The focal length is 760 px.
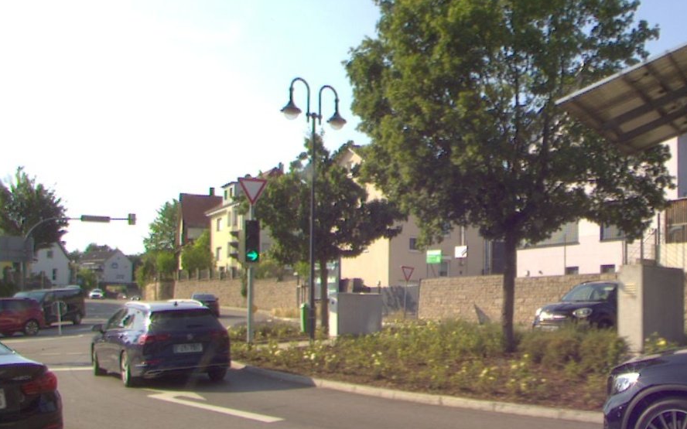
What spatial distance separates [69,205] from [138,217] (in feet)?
19.8

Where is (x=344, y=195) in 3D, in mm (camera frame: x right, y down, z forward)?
(123, -620, 26023)

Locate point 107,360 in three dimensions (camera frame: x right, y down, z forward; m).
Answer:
(-4.41, 2.70, 15.28)

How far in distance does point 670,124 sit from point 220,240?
6913cm

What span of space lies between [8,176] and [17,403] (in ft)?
176

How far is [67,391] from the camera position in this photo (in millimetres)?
6811

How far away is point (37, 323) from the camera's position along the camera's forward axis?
3650 centimetres

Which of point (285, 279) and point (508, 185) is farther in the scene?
point (285, 279)

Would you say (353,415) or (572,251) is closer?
(353,415)

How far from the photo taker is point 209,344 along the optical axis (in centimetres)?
1360

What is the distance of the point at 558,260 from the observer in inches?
1465

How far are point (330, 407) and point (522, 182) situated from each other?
5384 mm

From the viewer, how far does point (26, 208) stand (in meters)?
54.8

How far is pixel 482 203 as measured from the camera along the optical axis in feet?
52.5

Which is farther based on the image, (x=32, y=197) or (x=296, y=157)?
(x=32, y=197)

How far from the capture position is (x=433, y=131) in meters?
14.0

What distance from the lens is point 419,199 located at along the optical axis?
14158mm

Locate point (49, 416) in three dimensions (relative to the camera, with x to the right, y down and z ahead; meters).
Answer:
(-2.36, 1.60, 6.61)

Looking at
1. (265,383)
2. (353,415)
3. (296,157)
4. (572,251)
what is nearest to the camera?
(353,415)

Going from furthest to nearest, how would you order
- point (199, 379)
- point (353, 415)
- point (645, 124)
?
point (199, 379) > point (645, 124) > point (353, 415)

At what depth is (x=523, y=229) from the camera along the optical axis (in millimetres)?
14648

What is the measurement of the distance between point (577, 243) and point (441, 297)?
723cm

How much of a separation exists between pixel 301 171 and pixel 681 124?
1636cm
